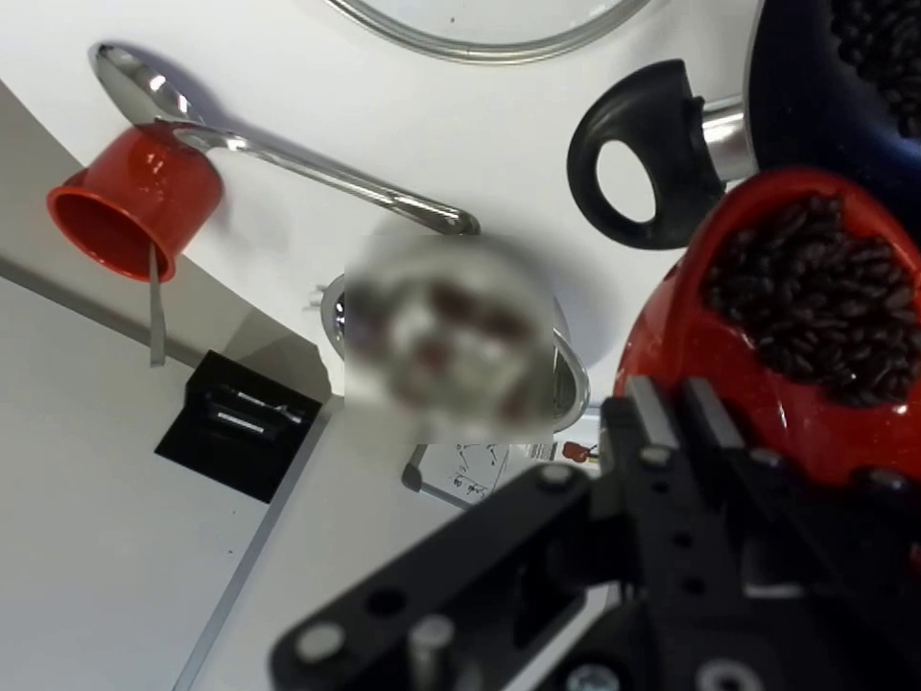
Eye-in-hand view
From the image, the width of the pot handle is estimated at 56 millimetres.
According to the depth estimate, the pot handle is 263 millimetres from the camera.
